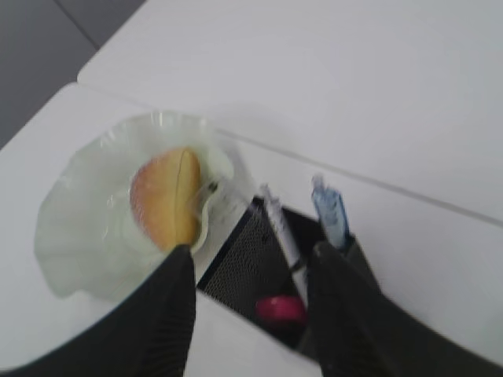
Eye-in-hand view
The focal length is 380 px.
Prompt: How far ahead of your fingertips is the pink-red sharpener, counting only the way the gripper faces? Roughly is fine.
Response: 105 millimeters

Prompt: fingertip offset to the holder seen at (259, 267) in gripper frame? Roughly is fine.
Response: right by 9 millimeters, down by 102 millimeters, forward by 124 millimeters

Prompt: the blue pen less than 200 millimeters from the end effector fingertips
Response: yes

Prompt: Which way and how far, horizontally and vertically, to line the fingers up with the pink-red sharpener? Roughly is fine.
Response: right by 24 millimeters, down by 123 millimeters

